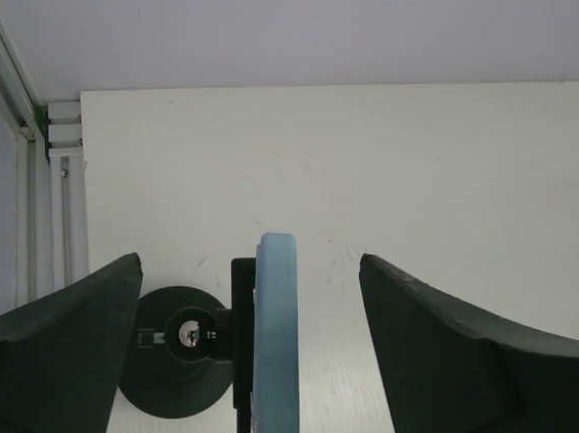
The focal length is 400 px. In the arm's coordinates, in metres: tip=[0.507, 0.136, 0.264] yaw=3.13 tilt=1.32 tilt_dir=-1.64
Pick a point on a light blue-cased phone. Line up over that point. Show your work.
Light blue-cased phone: pixel (275, 390)
Where the gripper would land: (249, 263)
Gap right in the picture ≈ 0.005 m
Gap up in the picture ≈ -0.044 m
Picture right, in the arm's axes = (cos(yaw), sin(yaw)) = (cos(3.13), sin(3.13)) = (-1.000, 0.012)
Picture up, in the arm's axes = (-sin(yaw), cos(yaw)) = (-0.012, -1.000)
Move = gap right * picture right + gap up * picture up = 0.005 * (-1.000, 0.012) + (-0.044) * (-0.012, -1.000) = (-0.004, 0.044) m
New position = tip + move = (0.507, 0.136) + (-0.004, 0.044) = (0.503, 0.180) m
Length of the move = sqrt((-0.004)^2 + 0.044^2) = 0.044 m
Lined up before moving (within 0.02 m)? 0.044 >= 0.02, so no
